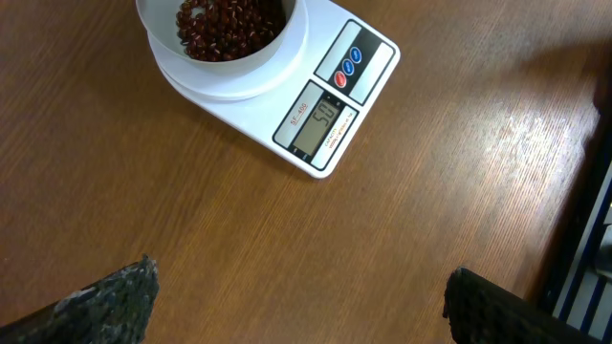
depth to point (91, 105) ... 30 cm
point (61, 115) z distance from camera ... 30 cm
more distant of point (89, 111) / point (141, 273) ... point (89, 111)
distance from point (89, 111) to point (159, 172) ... 9 cm
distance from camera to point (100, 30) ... 31 cm
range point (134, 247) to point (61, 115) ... 15 cm
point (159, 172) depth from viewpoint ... 29 cm
